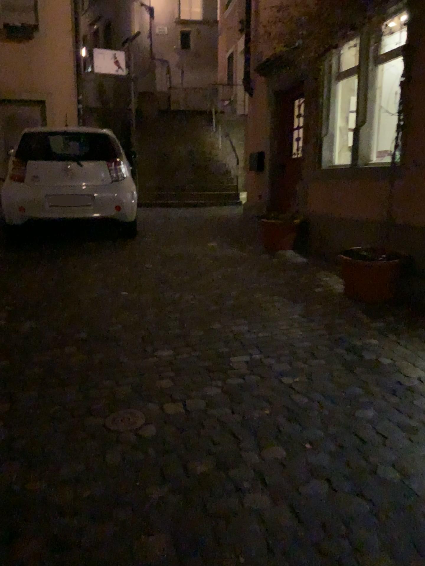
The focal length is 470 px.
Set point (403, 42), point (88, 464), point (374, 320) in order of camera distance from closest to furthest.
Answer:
point (88, 464), point (374, 320), point (403, 42)

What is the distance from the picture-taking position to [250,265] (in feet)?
15.8

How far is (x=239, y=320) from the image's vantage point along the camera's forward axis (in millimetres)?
3430

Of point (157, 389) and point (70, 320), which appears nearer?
point (157, 389)

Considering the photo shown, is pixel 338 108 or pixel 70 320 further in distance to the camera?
pixel 338 108

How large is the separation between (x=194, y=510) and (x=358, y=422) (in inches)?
36.0

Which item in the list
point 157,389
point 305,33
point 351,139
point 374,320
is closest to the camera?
point 157,389

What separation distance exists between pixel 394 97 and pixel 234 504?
351 cm

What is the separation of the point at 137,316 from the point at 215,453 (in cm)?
169

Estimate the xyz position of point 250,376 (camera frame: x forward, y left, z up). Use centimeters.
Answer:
(265, -22, -56)

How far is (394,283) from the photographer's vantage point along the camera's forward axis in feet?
12.6

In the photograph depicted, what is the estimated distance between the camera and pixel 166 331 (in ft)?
10.7

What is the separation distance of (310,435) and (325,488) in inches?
13.0

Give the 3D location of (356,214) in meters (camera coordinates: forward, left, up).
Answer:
(4.71, -1.45, 0.62)

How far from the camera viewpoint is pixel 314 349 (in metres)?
2.97

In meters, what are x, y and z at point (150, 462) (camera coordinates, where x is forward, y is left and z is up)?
(1.95, 0.25, -0.77)

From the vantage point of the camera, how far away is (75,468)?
1.90 metres

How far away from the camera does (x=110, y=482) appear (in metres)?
1.84

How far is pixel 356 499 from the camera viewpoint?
5.67ft

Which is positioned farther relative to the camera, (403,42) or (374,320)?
(403,42)

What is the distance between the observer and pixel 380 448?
200cm

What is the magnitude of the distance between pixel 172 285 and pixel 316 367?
1.83 meters

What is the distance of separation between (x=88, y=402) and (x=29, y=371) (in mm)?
546
